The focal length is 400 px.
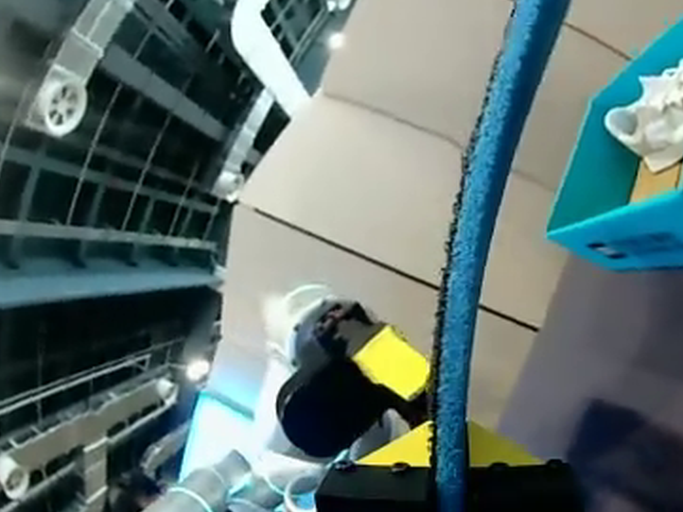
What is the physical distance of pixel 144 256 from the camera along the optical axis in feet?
17.949

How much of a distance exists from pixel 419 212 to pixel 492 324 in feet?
1.867

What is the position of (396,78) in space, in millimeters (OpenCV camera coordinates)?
(223, -859, 1782)

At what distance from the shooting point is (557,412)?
22.01 inches

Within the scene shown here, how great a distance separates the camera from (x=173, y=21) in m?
3.893

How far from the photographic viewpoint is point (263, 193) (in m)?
1.704

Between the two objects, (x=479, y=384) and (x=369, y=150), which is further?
(x=369, y=150)

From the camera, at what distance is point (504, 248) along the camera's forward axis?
1.618 metres

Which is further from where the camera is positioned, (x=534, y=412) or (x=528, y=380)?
(x=528, y=380)

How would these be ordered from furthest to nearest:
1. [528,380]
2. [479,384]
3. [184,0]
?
[184,0] > [479,384] > [528,380]

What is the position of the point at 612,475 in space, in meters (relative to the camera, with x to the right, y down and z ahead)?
(0.309, 0.270, 0.343)

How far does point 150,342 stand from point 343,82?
5.476m

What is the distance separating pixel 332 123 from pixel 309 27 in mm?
4817

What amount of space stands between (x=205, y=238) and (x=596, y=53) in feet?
20.315

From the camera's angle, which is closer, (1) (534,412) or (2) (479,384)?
(1) (534,412)

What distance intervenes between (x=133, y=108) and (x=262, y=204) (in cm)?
364.9

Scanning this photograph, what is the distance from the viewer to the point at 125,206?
185.90 inches

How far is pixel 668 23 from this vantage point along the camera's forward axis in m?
1.217

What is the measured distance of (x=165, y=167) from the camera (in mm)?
5125

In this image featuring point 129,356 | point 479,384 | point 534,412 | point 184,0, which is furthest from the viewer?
point 129,356

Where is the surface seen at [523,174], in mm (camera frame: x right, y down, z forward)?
(852, -404, 1740)

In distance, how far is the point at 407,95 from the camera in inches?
70.67

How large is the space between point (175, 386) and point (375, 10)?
6.319 metres
